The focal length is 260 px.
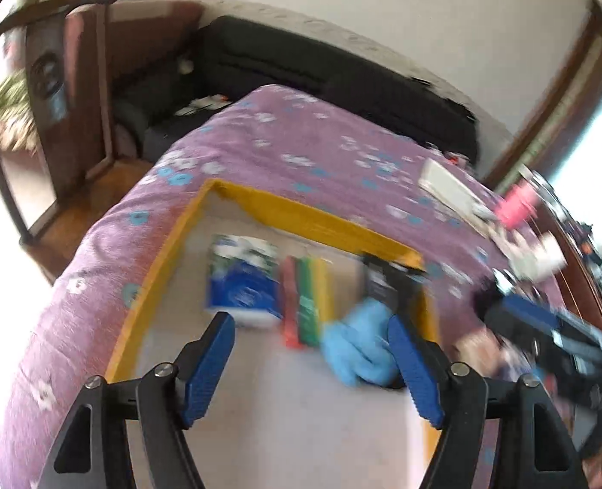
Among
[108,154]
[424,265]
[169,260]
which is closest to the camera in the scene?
[169,260]

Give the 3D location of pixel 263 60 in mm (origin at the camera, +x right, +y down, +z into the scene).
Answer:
(-215, -1008, 1180)

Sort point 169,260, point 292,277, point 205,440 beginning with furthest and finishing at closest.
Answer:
point 292,277 > point 169,260 > point 205,440

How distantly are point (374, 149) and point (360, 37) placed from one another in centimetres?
126.1

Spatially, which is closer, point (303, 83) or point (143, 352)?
point (143, 352)

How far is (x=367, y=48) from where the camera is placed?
48.91 inches

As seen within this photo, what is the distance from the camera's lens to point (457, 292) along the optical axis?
1.051 feet

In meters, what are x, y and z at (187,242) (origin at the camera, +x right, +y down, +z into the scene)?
(-0.095, -0.002, 0.208)

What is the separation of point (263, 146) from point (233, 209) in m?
0.17

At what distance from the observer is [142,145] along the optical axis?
96.7 cm

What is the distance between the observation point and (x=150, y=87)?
2.997 ft

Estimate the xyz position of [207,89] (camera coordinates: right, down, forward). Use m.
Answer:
(-0.521, -0.846, 1.204)

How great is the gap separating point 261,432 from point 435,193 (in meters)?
0.52

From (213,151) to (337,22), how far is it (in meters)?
1.51

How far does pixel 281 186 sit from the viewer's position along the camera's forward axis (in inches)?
12.29

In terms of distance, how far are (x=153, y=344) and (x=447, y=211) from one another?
20.55 inches

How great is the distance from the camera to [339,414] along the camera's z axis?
0.17m

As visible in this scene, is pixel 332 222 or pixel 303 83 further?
pixel 303 83

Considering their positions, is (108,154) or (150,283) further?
(108,154)

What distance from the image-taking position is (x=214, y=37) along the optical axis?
1.09 m

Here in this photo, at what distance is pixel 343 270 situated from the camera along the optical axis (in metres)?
0.27

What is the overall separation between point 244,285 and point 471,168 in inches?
56.70

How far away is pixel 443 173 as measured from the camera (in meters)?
0.58
